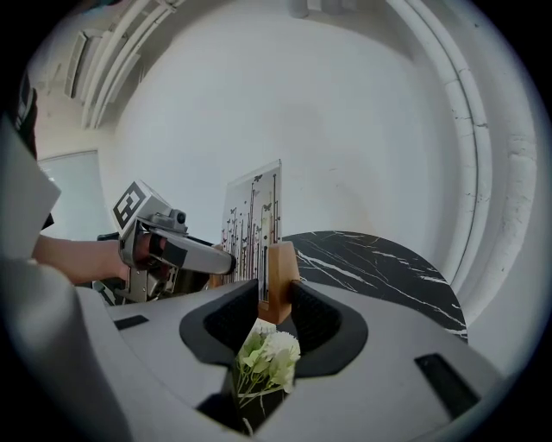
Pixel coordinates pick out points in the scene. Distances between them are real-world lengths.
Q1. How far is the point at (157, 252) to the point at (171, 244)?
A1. Around 1.2 in.

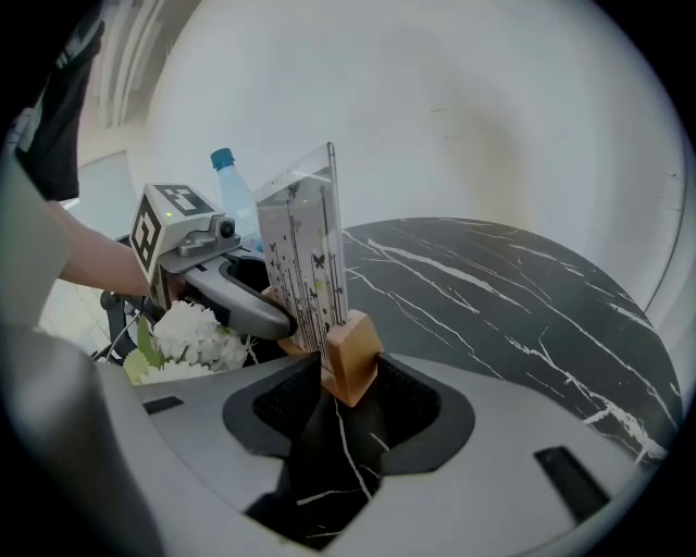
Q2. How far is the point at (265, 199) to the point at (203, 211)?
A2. Around 3.5 in.

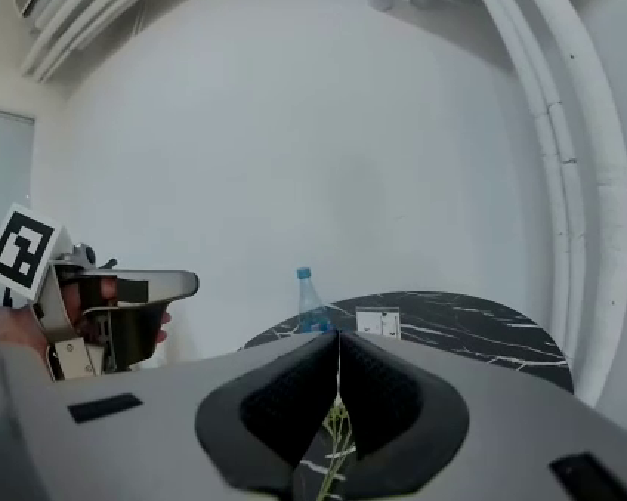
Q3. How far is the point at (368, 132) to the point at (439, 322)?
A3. Around 27.5 in.

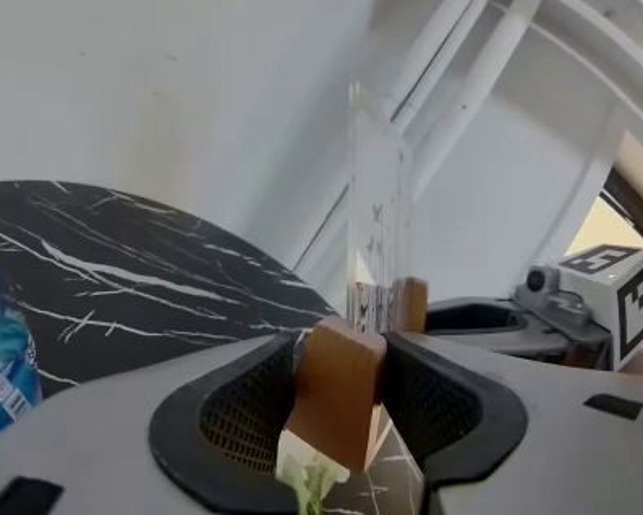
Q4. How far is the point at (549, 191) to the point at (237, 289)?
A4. Around 40.3 in.

